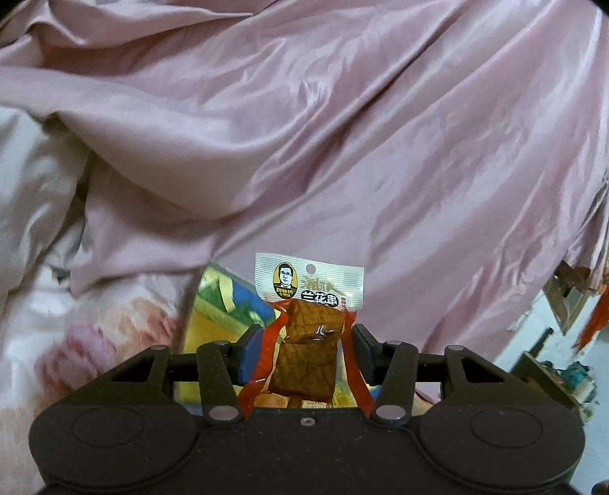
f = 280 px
How far is the surface at (329, 149) from me, looking through this camera in millimetres?
Answer: Somewhere near 354 mm.
Given the surface at (283, 155) and the surface at (517, 284), return the one farther from the camera.
Answer: The surface at (517, 284), it's more distant.
How far from the camera would you say the surface at (212, 285) is in millimetres?
Answer: The surface at (212, 285) sits about 364 mm away.
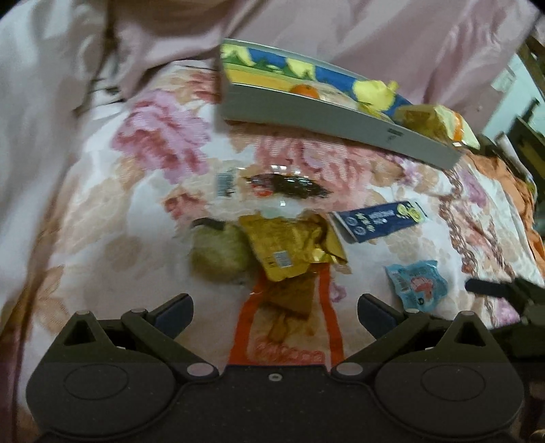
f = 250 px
How far is the surface at (436, 84) from me, looking through this camera in millimetres?
Answer: Somewhere near 545 mm.
Given the surface at (342, 77) and the surface at (125, 101), return the one farther from the camera.
Answer: The surface at (342, 77), it's more distant.
How far from the camera would you say the surface at (124, 130) is in millimetres?
Answer: The surface at (124, 130) sits about 209 mm away.
